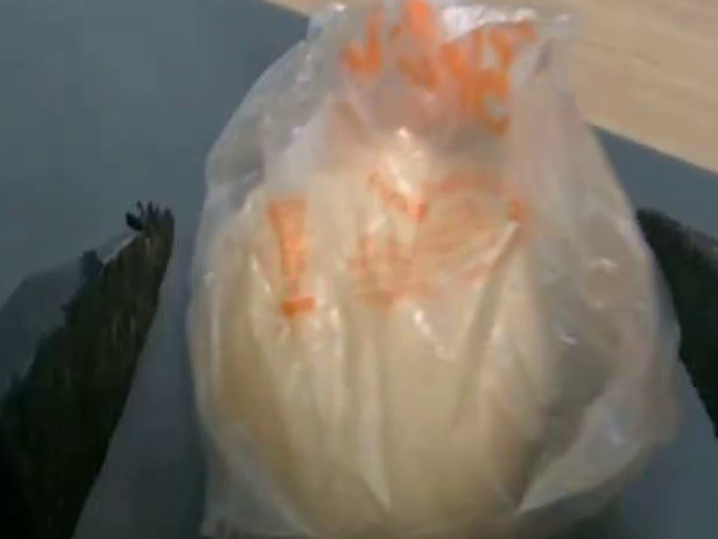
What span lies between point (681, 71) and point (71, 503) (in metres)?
0.249

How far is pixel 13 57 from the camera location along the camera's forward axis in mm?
207

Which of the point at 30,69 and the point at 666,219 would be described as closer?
the point at 666,219

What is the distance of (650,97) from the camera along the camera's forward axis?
0.727ft

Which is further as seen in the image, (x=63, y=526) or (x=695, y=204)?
(x=695, y=204)

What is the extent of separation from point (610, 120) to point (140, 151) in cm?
17.0

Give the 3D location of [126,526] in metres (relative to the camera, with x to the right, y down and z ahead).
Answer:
(-0.050, 0.041, 0.124)

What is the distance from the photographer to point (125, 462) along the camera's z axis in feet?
0.431

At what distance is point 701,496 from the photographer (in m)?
0.136

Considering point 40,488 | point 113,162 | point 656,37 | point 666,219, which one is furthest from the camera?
point 656,37

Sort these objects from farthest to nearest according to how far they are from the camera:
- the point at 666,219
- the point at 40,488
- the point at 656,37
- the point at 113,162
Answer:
1. the point at 656,37
2. the point at 113,162
3. the point at 666,219
4. the point at 40,488

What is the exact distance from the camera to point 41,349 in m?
0.083

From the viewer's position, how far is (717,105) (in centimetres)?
22.2

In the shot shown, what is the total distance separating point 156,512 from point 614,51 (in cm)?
22.0

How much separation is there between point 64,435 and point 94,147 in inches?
4.51

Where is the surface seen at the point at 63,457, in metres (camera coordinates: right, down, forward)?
(-0.045, 0.021, 0.087)

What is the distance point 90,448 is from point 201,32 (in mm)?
159

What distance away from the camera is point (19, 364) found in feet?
0.265

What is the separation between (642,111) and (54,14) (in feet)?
0.772

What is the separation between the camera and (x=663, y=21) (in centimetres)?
25.4

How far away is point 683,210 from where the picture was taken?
0.182 meters

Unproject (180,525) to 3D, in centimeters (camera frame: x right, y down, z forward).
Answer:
(-3.9, 4.1, 12.5)

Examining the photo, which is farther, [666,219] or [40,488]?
[666,219]
